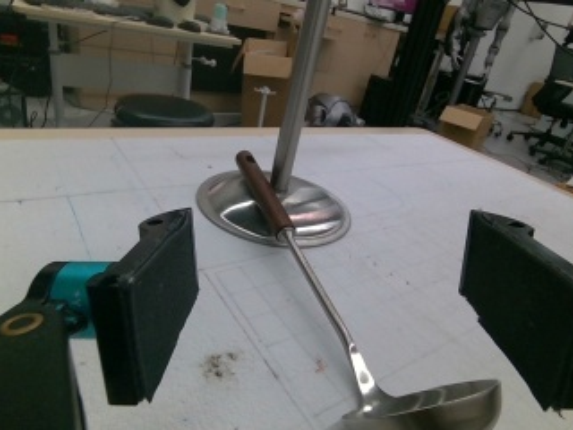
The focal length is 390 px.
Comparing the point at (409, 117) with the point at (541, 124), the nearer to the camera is the point at (409, 117).
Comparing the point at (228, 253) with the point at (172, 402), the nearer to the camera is the point at (172, 402).
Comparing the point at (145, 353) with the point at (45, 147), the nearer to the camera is the point at (145, 353).
